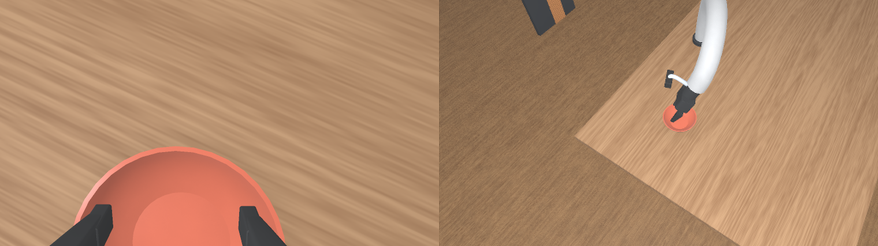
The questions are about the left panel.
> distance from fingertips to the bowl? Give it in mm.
51 millimetres
